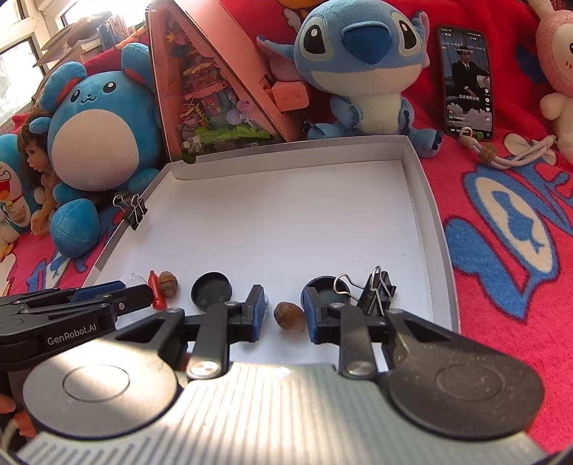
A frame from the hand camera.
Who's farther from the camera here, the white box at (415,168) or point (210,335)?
white box at (415,168)
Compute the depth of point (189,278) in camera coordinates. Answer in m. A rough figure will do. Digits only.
0.22
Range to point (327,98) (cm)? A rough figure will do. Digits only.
28
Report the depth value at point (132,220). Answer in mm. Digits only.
271
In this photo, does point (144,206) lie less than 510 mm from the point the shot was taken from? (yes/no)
Yes.
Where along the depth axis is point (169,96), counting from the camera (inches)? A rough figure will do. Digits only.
11
